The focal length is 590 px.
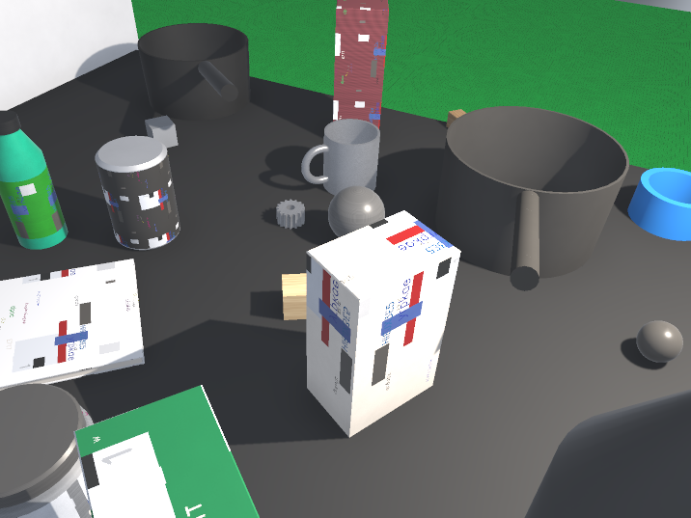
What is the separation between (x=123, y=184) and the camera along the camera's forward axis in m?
0.61

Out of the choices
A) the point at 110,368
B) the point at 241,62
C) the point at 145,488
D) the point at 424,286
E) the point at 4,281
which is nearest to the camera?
the point at 145,488

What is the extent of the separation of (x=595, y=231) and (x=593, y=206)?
51 millimetres

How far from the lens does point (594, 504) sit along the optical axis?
19.4cm

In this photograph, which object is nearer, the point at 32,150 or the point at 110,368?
the point at 110,368

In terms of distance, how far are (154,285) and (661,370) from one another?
51.7cm

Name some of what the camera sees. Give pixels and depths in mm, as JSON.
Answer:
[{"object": "ball", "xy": [354, 209], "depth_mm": 654}, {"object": "gear", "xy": [290, 213], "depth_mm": 707}, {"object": "bottle", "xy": [24, 183], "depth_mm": 616}, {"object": "box", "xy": [376, 317], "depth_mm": 417}]

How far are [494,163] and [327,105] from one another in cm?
32.9

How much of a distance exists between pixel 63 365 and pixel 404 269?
32.8cm

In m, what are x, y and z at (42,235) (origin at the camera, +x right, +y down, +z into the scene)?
(-0.339, -0.026, 0.659)

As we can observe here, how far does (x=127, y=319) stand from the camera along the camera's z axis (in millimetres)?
576

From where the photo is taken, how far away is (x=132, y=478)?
269 millimetres

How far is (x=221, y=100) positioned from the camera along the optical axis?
3.017 ft

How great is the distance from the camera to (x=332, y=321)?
0.44 meters

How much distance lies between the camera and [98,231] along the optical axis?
0.70 meters

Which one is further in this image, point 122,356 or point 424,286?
point 122,356

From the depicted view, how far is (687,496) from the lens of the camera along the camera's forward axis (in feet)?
0.56

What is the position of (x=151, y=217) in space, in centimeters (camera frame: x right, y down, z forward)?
(-21.3, -4.6, 64.6)
